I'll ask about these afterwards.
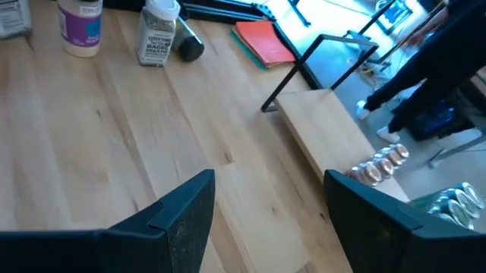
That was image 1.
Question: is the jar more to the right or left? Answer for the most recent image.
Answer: left

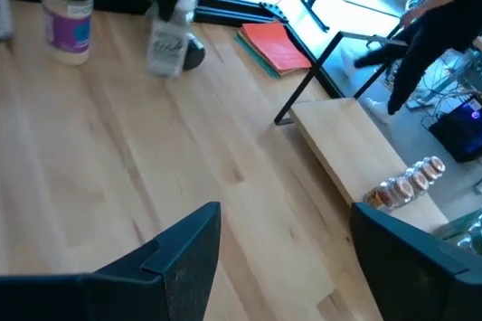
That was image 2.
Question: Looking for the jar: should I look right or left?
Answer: left

